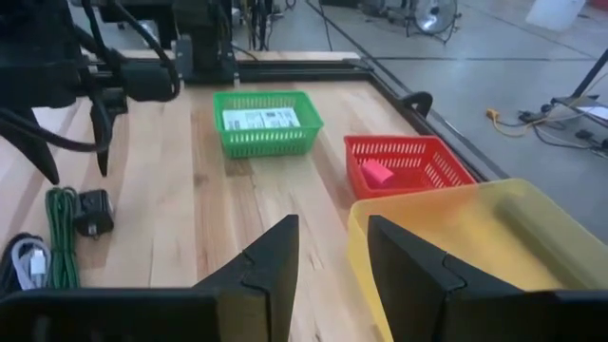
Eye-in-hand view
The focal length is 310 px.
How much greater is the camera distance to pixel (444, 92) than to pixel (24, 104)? Around 2639mm
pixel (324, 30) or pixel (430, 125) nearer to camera Pixel (430, 125)
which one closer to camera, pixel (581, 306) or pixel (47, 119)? Pixel (581, 306)
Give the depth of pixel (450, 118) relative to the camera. Around 2498mm
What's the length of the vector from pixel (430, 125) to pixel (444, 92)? Around 2593mm
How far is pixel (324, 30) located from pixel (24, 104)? Around 4025mm
